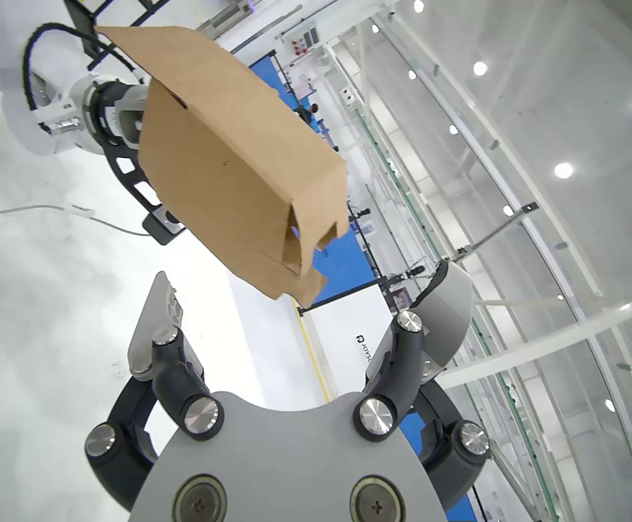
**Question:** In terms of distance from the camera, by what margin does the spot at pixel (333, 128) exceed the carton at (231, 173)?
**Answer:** 4.97 m

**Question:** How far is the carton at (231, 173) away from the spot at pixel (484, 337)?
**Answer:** 5.37 m

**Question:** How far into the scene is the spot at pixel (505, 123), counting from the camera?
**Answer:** 3.42 m

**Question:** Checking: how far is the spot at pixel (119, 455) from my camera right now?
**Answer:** 0.06 m

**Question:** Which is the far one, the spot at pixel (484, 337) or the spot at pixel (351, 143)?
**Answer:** the spot at pixel (351, 143)

